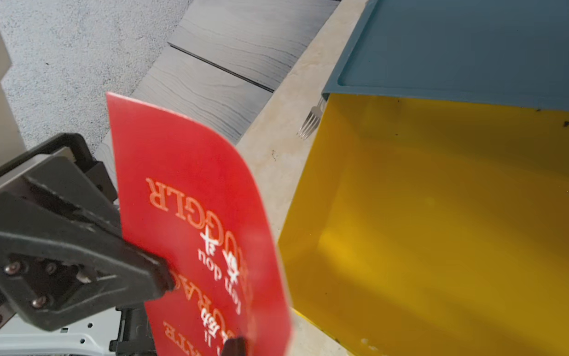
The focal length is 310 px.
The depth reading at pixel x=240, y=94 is 68 centimeters.
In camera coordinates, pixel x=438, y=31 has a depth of 22 centimeters.
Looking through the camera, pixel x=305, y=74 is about 63 centimeters away.
